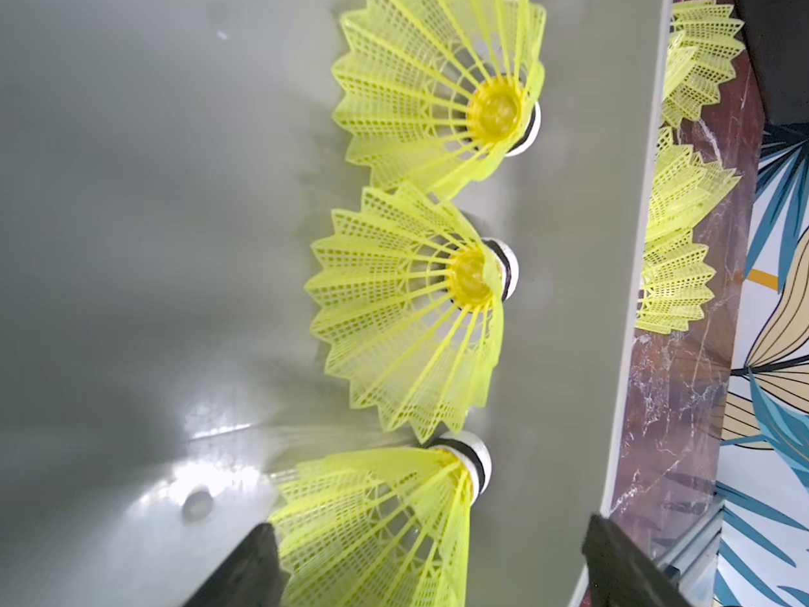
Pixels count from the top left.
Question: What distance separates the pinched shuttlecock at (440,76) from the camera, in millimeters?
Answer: 135 millimetres

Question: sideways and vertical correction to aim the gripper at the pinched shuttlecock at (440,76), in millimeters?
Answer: 2 millimetres to the right, then 83 millimetres up

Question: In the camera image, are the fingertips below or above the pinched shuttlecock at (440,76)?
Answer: below

